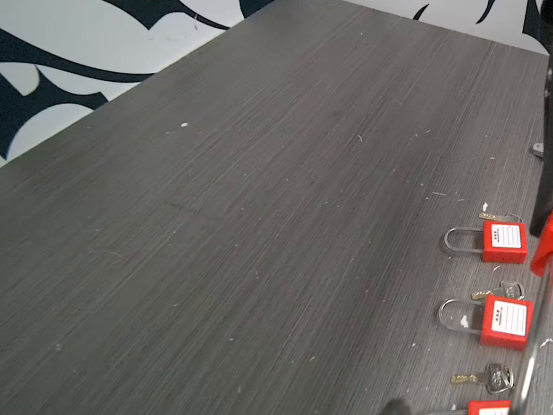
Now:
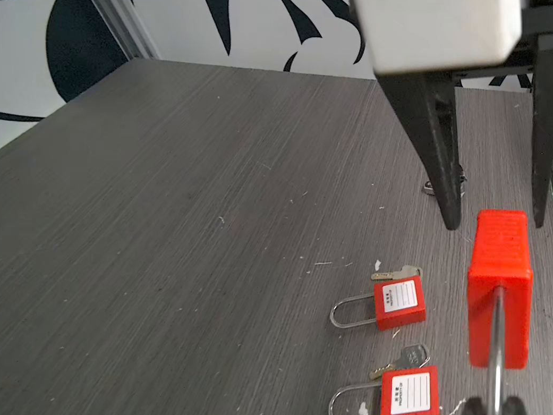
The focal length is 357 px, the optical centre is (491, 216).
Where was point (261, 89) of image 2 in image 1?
[396, 33]
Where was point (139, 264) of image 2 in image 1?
[297, 159]
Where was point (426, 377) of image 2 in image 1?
[523, 309]
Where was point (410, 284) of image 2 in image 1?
[515, 229]
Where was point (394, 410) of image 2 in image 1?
[494, 327]
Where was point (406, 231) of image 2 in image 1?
[512, 184]
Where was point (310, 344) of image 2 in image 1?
[424, 257]
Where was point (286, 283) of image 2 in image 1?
[408, 203]
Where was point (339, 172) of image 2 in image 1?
[458, 119]
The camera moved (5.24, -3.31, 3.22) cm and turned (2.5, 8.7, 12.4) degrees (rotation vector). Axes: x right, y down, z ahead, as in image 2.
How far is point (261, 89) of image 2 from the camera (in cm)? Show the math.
Match in image 1: (396, 33)
Lens distortion: small, but non-square pixels can throw off triangulation
Estimated depth ≈ 58.9 cm
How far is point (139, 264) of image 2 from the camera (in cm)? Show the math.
Match in image 1: (297, 159)
Lens distortion: small
Corrected for the turn = (297, 159) rotated by (-2.5, -8.7, -12.4) degrees = (214, 223)
Parallax in x = 214 - 139 = 75 px
Pixels from centre = 214 - 491 = -277 px
Depth = (focal length × move right - pixels from centre × move ahead) / parallax = (357 × 5.24 - (-277) × 3.22) / 75 = (1870.68 - (-891.94)) / 75 = 2762.62 / 75 = 36.8 cm
